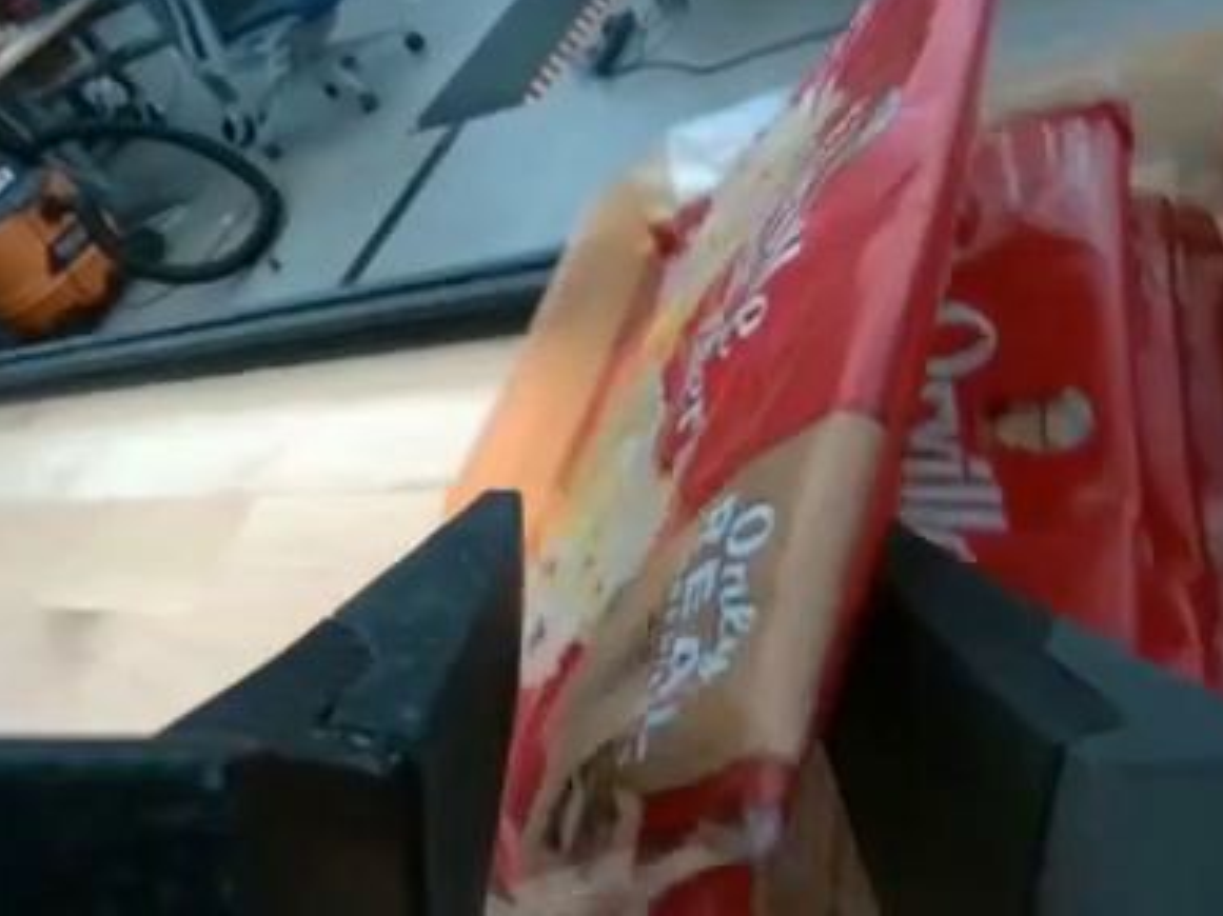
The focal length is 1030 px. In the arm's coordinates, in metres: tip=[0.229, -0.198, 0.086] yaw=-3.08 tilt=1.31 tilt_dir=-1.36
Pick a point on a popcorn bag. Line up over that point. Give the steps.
Popcorn bag: at (766, 491)
Going straight down, the gripper lands at: (917, 904)
Error right in the image ≈ 0.016 m (as if seen from straight overhead; perspective puts the point's pixel left of the landing spot)
Error up in the image ≈ -0.014 m (as if seen from straight overhead; perspective puts the point's pixel above the landing spot)
Image right, in the arm's axes = (cos(yaw), sin(yaw)) = (cos(-3.08), sin(-3.08)) = (-0.998, -0.062)
Image up, in the arm's axes = (-sin(yaw), cos(yaw)) = (0.062, -0.998)
Move = error right × image right + error up × image up = 0.016 × (-0.998, -0.062) + (-0.014) × (0.062, -0.998) = (-0.017, 0.013) m
New position = tip + move = (0.229, -0.198) + (-0.017, 0.013) = (0.212, -0.185) m
Length of the move = √((-0.017)² + 0.013²) = 0.021 m
Already lined up (within 0.02 m)? 0.021 ≥ 0.02, so no
